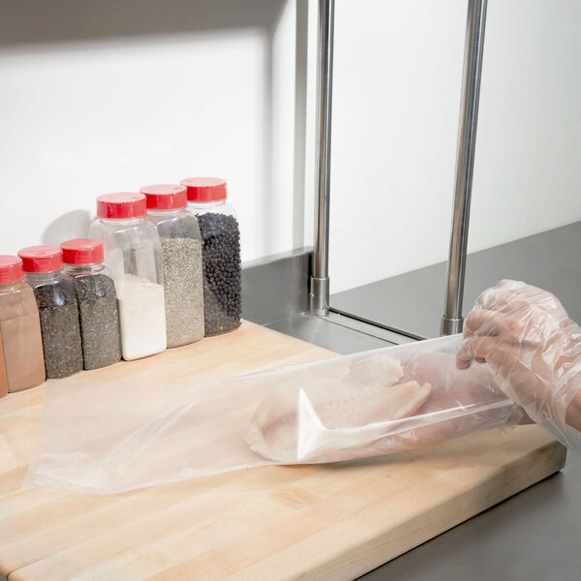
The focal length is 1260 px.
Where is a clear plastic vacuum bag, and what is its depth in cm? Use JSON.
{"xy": [260, 416], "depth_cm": 140.4}
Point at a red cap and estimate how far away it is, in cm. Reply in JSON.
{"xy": [121, 205], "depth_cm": 159.4}
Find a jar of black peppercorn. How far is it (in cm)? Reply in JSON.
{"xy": [218, 253], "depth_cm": 170.7}
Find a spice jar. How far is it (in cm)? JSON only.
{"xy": [134, 271], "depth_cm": 164.4}
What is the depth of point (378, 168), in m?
1.890
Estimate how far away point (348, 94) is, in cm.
187.1
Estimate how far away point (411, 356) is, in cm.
145.3
